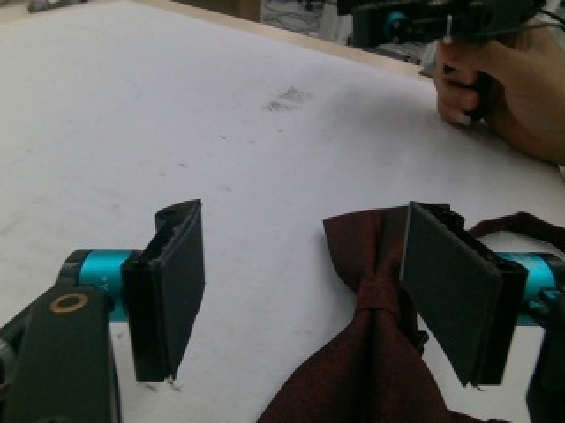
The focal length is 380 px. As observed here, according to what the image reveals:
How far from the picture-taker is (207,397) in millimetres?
127

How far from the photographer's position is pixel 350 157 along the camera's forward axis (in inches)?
10.22

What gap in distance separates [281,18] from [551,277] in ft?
10.828

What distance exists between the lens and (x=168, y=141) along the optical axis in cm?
24.2

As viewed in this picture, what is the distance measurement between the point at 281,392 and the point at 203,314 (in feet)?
0.144

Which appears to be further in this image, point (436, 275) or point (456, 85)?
point (456, 85)

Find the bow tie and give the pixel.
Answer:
(373, 342)

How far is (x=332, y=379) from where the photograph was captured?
12.4cm

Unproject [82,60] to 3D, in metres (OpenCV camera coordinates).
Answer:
(-0.170, -0.128, 0.317)

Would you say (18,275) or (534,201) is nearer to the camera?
(18,275)

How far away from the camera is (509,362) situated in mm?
153

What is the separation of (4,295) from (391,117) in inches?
11.20

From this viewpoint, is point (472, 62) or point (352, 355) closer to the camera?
point (352, 355)

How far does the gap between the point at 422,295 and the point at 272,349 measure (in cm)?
7.1

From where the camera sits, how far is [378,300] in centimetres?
13.1

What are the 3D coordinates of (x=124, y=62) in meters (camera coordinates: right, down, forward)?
(-0.137, -0.129, 0.325)

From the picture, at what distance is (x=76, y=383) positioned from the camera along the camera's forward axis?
0.048 meters

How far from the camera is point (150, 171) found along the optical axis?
0.705 ft
